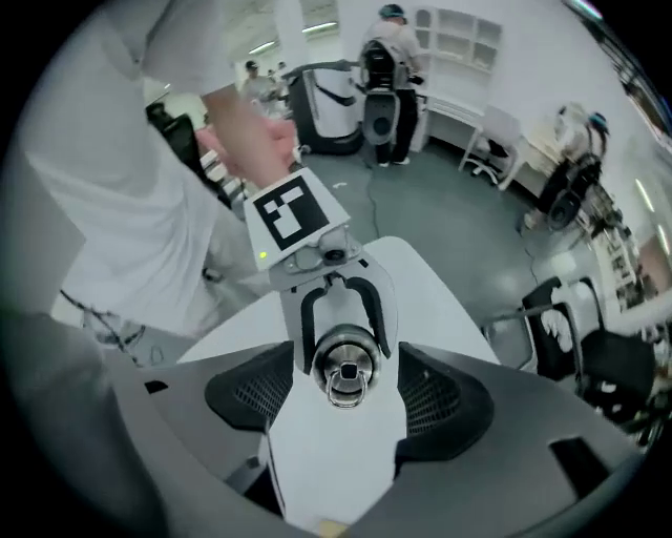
depth at the lid at (345, 369) - 10.5 centimetres
farther target (point (454, 281), point (371, 250)) - Point (454, 281)
point (380, 190) distance from lens - 145.7 centimetres
